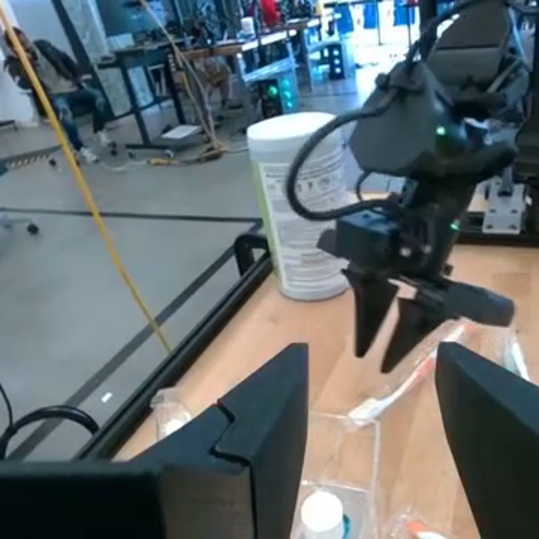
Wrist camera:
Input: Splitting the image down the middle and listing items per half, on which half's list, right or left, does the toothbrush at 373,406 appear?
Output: right
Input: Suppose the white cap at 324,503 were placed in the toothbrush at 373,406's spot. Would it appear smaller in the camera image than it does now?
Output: yes
